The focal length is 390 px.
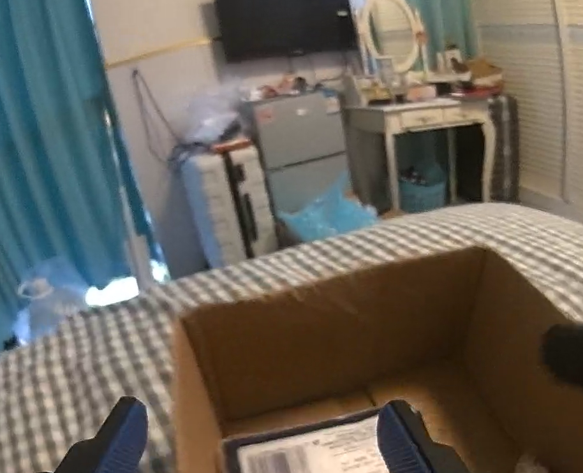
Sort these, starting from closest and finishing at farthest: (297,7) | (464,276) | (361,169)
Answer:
(464,276) → (297,7) → (361,169)

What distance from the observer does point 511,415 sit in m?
0.214

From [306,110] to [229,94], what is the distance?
37.9 cm

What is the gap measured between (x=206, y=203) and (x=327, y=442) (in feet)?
4.769

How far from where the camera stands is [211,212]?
5.195 ft

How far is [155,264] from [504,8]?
260.8cm

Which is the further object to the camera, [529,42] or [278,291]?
[529,42]

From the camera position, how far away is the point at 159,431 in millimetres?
261

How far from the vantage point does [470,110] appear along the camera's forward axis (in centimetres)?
187.8

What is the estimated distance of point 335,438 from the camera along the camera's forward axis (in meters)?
0.185

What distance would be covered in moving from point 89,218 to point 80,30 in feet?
3.199

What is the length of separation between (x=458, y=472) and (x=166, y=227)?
1.992 metres

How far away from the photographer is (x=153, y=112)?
1.750 m

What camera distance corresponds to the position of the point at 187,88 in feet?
5.793

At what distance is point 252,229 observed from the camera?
166.5 cm

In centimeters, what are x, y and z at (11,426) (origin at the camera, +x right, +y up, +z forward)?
(-26.4, -16.9, 26.8)

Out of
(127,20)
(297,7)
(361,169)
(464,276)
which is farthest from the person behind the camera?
(361,169)

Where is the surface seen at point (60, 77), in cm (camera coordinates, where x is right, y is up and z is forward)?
(-107.4, 82.5, 156.5)

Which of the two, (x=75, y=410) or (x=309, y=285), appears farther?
(x=75, y=410)

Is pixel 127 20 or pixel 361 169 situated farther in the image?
pixel 361 169

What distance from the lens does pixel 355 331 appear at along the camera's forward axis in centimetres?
25.9

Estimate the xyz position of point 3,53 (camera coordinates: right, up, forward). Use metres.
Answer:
(-1.336, 0.971, 1.384)

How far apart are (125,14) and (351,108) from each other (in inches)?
48.08
